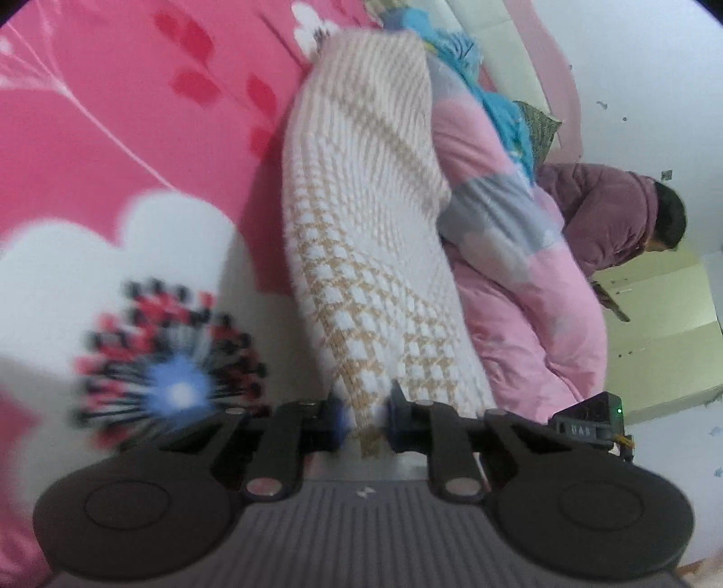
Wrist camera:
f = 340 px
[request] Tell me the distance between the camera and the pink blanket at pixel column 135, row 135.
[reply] 153mm
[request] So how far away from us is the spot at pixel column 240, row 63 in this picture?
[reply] 243mm
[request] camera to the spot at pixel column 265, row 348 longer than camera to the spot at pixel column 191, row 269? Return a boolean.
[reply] true
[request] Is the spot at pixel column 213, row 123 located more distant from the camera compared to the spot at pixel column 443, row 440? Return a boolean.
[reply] true
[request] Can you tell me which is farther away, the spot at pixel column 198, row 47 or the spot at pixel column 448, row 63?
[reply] the spot at pixel column 448, row 63
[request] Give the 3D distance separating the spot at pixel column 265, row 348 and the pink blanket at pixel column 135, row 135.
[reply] 166mm
